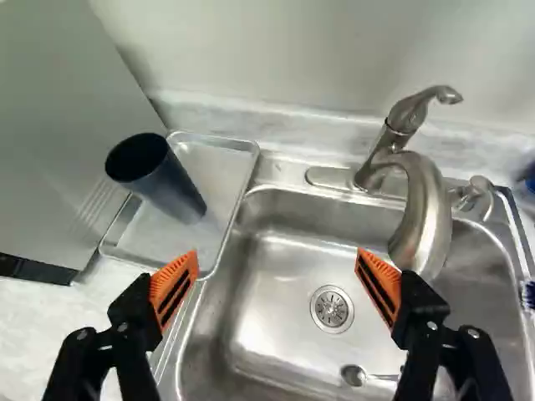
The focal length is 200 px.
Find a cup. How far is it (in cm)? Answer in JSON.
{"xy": [176, 187], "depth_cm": 30.5}
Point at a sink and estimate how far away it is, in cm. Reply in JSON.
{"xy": [267, 335], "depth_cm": 49.4}
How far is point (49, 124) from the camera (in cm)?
25.6
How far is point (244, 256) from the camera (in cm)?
52.2
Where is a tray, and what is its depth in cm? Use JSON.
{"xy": [219, 167], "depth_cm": 46.8}
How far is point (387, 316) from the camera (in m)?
0.131
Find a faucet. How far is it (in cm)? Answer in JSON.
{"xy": [426, 221], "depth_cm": 18.5}
